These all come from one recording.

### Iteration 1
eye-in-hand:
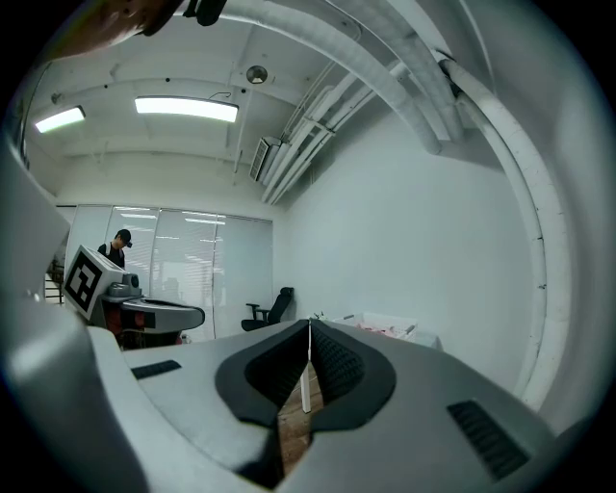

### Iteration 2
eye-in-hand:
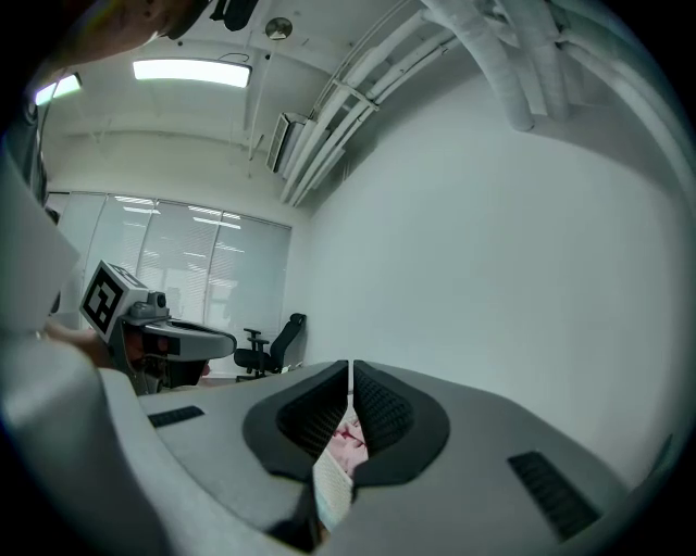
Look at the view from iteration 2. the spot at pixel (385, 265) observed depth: 1.0 m
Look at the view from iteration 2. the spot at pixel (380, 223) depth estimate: 1.1 m
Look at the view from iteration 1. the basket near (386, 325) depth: 0.7 m
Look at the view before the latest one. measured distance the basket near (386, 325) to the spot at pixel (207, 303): 2.6 m
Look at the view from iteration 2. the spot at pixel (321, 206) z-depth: 2.3 m
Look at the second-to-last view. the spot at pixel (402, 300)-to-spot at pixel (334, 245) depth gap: 0.7 m
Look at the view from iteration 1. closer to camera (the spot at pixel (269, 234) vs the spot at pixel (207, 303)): the spot at pixel (207, 303)
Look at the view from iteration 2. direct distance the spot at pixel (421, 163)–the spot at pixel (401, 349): 1.1 m
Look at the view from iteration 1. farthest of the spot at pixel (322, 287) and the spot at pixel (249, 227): the spot at pixel (249, 227)
